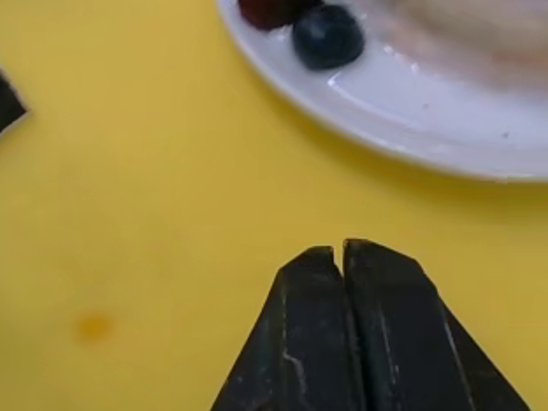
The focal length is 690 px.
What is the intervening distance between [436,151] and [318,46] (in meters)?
0.03

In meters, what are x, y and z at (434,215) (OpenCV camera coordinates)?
(0.031, 0.002, 0.129)

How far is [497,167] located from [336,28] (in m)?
0.04

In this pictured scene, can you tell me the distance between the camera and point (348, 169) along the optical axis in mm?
135

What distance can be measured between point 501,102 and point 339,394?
8.1cm

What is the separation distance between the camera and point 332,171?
13.4cm

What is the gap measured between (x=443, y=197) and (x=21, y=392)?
8.2cm

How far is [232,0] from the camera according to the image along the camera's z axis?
0.15 m

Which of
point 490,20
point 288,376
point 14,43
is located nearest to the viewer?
point 288,376

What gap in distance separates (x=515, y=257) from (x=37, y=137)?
95 mm

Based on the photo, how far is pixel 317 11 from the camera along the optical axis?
5.26 inches

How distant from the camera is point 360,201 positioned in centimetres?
13.1

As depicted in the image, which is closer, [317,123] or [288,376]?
[288,376]

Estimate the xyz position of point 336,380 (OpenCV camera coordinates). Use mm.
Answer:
(6, 17, 67)

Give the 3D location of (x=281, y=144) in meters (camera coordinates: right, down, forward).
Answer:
(0.002, -0.012, 0.137)

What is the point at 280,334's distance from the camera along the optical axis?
0.07 metres

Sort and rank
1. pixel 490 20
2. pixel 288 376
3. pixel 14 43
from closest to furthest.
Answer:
pixel 288 376
pixel 490 20
pixel 14 43

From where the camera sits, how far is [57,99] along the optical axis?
0.14 meters

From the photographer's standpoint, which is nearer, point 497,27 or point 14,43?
point 497,27

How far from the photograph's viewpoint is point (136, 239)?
124 mm

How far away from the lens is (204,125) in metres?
0.14

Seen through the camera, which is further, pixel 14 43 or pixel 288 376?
pixel 14 43

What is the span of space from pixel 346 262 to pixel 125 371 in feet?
0.14
